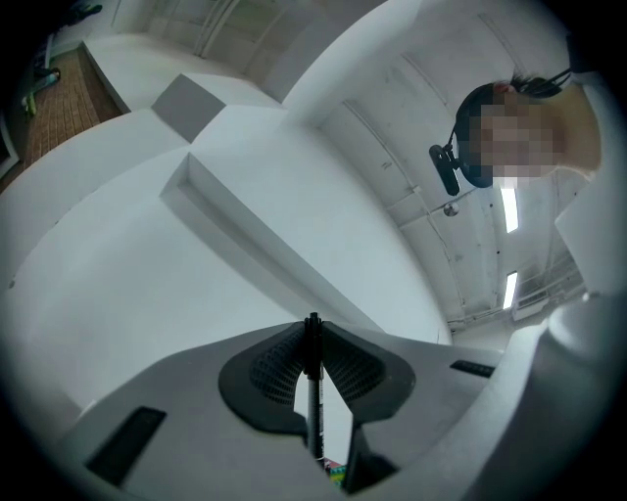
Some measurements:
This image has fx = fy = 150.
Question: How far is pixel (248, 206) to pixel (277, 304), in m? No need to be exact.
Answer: about 0.41 m

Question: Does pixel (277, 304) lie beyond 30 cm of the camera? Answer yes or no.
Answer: yes

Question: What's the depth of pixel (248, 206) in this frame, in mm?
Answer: about 507 mm

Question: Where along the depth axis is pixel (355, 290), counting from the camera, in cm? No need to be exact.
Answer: about 73 cm

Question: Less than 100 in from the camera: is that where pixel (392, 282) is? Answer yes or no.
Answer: yes

